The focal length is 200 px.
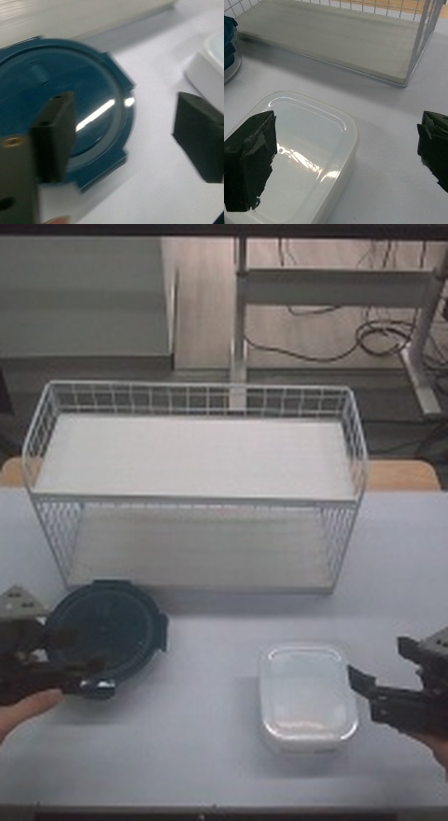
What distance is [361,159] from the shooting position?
0.763 ft

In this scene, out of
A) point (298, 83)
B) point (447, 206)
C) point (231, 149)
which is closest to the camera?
point (231, 149)

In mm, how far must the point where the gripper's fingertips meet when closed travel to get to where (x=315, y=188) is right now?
67

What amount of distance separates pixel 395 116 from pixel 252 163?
221 millimetres

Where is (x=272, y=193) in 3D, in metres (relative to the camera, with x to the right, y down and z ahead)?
(-0.047, 0.061, 0.151)

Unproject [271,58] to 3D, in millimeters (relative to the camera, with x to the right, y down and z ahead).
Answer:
(-117, -97, 362)

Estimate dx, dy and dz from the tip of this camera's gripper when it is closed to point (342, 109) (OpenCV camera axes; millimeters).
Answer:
(4, -10, 165)

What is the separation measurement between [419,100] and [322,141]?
167 mm

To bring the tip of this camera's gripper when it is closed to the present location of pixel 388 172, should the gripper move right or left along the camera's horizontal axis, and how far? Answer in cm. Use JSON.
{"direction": "right", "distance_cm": 5.2}

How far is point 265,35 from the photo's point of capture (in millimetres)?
382

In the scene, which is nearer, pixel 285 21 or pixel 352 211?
pixel 352 211

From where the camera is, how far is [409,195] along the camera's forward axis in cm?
20.6

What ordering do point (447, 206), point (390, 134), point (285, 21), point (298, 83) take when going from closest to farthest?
1. point (447, 206)
2. point (390, 134)
3. point (298, 83)
4. point (285, 21)

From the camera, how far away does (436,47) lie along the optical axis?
342mm

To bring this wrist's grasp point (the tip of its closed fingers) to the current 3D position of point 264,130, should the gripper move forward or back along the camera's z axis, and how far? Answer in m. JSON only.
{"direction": "back", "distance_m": 0.028}

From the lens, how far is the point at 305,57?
1.161ft

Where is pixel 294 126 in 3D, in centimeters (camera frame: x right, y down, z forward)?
(-3.9, 1.3, 18.8)

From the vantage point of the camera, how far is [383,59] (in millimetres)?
313

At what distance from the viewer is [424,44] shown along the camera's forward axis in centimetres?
33.2

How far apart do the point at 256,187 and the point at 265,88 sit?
10.37 inches

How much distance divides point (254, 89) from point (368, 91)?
0.176 metres

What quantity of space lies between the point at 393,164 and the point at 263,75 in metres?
0.244

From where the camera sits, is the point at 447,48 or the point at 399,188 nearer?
the point at 399,188

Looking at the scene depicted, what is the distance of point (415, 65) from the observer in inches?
12.34

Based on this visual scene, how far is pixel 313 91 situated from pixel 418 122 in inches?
5.95

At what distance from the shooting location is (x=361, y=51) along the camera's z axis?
1.081ft

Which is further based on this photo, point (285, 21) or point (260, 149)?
point (285, 21)
